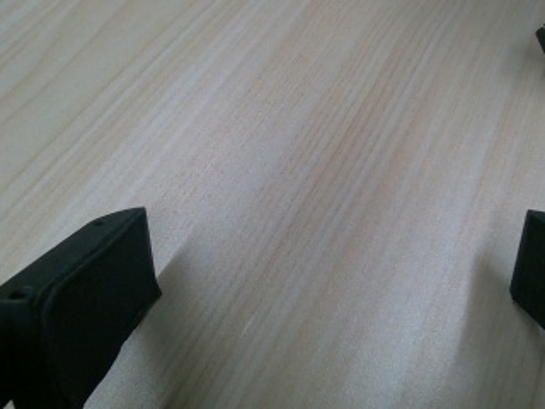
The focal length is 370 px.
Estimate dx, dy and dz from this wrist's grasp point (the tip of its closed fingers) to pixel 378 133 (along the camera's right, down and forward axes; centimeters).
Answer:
(1.6, -3.0, 0.4)

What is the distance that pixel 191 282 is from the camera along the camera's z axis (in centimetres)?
9.9

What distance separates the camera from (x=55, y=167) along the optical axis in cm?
11.8

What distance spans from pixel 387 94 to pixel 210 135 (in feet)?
0.20

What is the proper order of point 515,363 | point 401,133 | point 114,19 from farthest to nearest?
point 114,19 > point 401,133 > point 515,363

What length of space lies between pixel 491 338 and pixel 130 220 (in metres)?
0.09

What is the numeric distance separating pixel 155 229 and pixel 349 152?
0.06 metres

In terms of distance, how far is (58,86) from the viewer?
0.13 meters

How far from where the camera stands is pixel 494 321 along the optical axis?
3.49 inches

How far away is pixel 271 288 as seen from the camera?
0.10 m

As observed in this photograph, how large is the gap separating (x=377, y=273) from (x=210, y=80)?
3.39 inches

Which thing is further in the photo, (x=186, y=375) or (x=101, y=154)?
(x=101, y=154)

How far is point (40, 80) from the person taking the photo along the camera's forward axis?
0.14 metres

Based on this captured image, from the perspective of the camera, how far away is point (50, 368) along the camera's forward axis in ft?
0.19

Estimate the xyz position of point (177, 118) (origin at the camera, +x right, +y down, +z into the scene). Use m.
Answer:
(-0.031, -0.028, 0.124)

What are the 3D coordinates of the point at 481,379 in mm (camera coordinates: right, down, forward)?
(49, 41, 83)

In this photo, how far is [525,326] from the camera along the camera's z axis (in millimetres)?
88

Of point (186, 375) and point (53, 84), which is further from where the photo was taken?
point (53, 84)

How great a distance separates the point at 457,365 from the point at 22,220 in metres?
0.12

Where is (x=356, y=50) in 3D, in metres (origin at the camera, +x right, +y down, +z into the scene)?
(0.031, -0.057, 0.134)

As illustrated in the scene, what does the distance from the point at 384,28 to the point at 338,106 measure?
0.04m

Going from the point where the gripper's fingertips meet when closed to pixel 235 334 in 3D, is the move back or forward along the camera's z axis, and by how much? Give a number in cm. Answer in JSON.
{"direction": "back", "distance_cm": 2.0}

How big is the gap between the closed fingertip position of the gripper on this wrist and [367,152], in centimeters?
2.6

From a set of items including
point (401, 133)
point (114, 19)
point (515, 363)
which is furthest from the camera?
point (114, 19)

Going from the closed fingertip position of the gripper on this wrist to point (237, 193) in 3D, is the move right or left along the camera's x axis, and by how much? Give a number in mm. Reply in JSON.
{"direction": "left", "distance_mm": 28}

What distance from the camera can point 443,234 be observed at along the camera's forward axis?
100mm

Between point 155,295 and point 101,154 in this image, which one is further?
point 101,154
